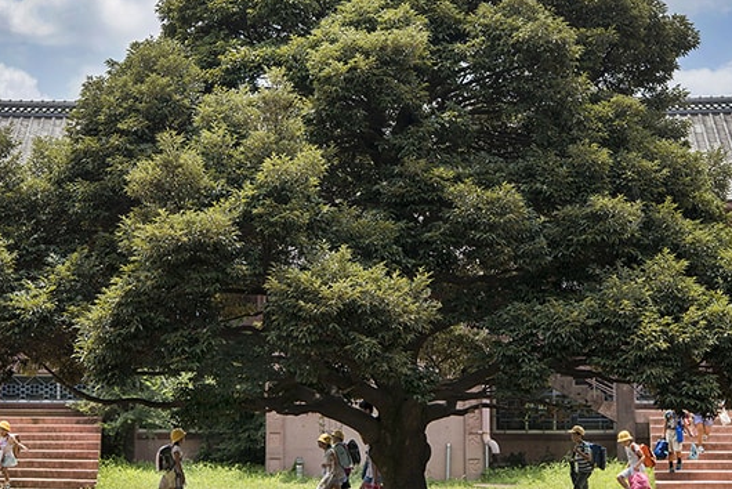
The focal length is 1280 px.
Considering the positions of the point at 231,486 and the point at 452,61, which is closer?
the point at 452,61

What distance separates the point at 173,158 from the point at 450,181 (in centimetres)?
324

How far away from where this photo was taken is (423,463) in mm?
16384

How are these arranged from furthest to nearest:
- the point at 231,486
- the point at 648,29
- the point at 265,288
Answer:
the point at 231,486 > the point at 648,29 > the point at 265,288

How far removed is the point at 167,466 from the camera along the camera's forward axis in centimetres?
1838

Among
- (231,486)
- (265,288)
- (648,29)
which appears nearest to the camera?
(265,288)

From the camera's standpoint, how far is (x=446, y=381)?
16411 millimetres

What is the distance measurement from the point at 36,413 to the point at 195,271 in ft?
44.8

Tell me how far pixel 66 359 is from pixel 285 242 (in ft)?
13.3

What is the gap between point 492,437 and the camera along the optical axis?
89.0 feet

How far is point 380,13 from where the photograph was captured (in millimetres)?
15668

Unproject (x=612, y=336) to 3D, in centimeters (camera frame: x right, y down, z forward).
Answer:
(270, 100, 1396)

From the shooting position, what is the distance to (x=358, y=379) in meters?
14.7

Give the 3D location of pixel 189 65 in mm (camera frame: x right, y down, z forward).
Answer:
(-2231, -2265, 16245)

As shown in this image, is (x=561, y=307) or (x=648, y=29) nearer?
(x=561, y=307)

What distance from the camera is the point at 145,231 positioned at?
43.9ft

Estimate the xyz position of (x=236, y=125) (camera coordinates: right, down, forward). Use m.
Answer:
(-1.53, -1.42, 15.21)

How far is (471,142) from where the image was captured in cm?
1642

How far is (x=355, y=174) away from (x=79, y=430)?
36.4 feet

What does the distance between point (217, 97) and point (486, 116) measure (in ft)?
11.5

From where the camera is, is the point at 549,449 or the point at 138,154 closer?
the point at 138,154

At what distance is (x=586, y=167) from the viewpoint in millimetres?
15249

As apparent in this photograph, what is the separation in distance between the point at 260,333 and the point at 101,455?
13194 millimetres
